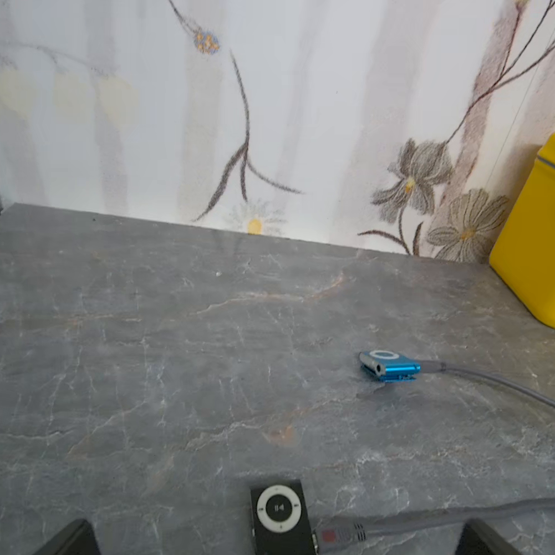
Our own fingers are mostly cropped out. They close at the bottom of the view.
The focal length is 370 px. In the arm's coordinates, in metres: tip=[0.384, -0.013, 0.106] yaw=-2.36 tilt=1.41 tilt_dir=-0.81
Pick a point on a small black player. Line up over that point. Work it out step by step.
Small black player: pixel (283, 536)
Where the gripper would land: below the picture
Error right in the picture ≈ 0.018 m
Error up in the picture ≈ 0.044 m
Picture right, in the arm's axes = (cos(yaw), sin(yaw)) = (cos(-2.36), sin(-2.36)) = (-0.710, -0.704)
Picture up, in the arm's axes = (-sin(yaw), cos(yaw)) = (0.704, -0.710)
Move = error right × picture right + error up × picture up = 0.018 × (-0.710, -0.704) + 0.044 × (0.704, -0.710) = (0.018, -0.044) m
Goal = tip + move = (0.384, -0.013) + (0.018, -0.044) = (0.402, -0.057) m
Distance to move = √(0.018² + (-0.044)²) = 0.048 m
Lined up before the move (within 0.02 m)? 0.048 ≥ 0.02, so no
